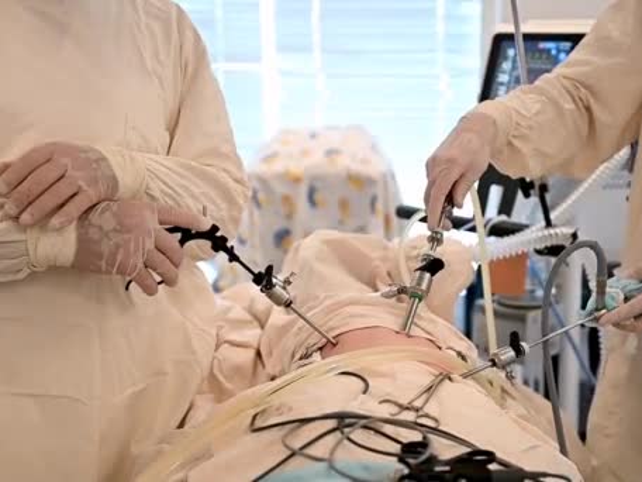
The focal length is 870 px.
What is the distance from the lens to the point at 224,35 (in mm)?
3501

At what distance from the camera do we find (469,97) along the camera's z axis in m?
3.44

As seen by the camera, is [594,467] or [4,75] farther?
[594,467]

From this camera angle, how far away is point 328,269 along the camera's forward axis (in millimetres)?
1676

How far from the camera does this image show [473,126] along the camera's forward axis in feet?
4.82

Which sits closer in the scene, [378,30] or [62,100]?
[62,100]

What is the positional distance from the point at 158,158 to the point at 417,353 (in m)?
0.50

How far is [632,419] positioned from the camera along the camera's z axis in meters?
1.55

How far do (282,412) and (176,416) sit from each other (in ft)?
1.13

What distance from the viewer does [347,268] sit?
173cm

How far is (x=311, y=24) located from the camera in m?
3.44

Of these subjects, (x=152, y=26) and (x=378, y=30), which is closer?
(x=152, y=26)

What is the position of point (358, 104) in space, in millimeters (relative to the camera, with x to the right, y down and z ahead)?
(150, -547, 3498)

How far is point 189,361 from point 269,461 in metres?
0.46

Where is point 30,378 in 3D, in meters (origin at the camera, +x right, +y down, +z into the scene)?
(-0.41, 0.19, 1.22)

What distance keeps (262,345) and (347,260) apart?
0.83 ft

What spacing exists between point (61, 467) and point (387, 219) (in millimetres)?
1755

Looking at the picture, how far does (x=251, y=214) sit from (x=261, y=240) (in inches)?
3.6

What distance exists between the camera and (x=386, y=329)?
143 cm

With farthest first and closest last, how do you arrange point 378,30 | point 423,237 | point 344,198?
point 378,30, point 344,198, point 423,237

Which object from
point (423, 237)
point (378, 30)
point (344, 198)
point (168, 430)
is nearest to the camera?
point (168, 430)

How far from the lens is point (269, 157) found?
290 centimetres

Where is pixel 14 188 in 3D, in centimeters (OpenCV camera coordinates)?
(-41, -7, 115)
